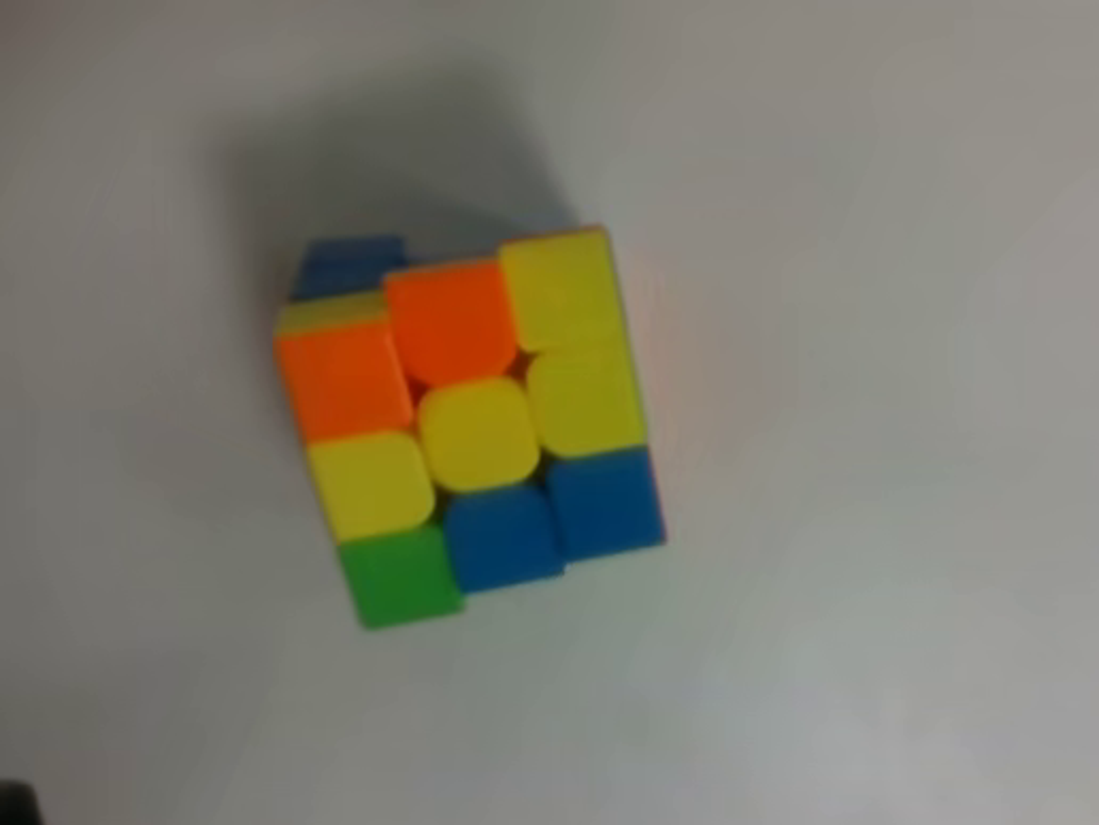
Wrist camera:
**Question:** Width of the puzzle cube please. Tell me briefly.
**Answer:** My estimate is 5.4 cm.

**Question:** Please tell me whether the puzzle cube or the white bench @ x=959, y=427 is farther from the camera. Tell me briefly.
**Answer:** Probably the white bench.

